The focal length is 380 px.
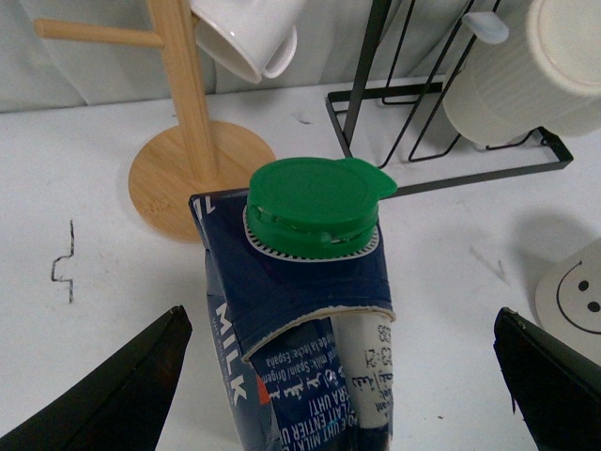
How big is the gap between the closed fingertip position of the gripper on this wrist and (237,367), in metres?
0.05

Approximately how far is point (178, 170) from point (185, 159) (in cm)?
1.3

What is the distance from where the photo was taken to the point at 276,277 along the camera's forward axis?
84 millimetres

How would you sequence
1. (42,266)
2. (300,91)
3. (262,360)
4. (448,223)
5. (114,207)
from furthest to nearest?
(300,91) → (448,223) → (114,207) → (42,266) → (262,360)

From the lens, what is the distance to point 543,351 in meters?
0.08

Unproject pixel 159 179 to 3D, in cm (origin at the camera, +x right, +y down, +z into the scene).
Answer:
(-11.8, -4.3, 31.1)

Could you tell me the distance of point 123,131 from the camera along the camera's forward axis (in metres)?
0.35

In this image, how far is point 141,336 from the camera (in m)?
0.08

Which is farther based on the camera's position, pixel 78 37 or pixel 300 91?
pixel 300 91

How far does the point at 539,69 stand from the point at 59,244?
35.0cm

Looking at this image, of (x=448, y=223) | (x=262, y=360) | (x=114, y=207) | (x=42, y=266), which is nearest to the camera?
(x=262, y=360)

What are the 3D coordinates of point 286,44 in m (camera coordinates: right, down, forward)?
(-0.010, -0.134, 0.269)

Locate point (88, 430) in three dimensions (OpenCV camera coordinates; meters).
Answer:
(-0.035, 0.033, 0.061)

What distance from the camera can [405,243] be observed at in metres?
0.32

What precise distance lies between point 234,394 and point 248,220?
0.272 feet

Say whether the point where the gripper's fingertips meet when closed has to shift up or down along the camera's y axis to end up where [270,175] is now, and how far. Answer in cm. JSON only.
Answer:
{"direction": "up", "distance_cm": 3.5}

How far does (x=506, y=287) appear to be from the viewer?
0.31 metres

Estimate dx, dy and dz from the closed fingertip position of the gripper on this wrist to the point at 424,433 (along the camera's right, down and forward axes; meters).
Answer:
(0.074, 0.112, 0.144)

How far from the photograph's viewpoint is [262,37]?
0.22 metres

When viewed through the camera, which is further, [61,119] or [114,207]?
[61,119]

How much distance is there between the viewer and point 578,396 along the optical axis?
71 millimetres

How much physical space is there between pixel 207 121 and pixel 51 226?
158 mm

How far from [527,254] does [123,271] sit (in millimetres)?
337

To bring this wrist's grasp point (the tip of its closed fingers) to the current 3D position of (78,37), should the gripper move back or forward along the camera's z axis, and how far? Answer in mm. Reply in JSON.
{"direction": "forward", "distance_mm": 66}

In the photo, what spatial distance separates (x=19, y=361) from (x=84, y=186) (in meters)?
0.14

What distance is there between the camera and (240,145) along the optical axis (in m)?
0.34

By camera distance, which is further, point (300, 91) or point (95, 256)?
point (300, 91)
